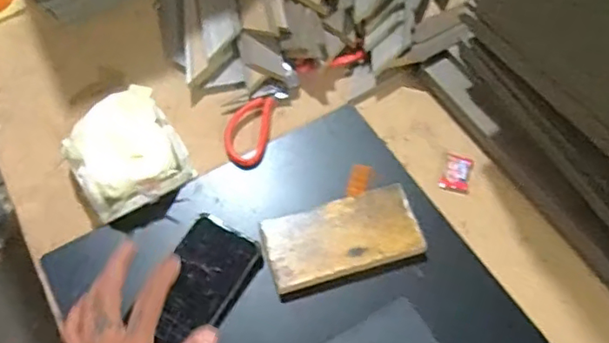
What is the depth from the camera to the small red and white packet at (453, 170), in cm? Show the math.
Edge pixels: (461, 155), (452, 191)
Actual span across the view ≈ 4.0 cm
Span in pixels = √((461 - 452)² + (191 - 155)²) = 37 px
Focal length ≈ 600 px
Depth = focal length · actual span / span in pixels = 600 · 4.0 / 37 = 64.9 cm
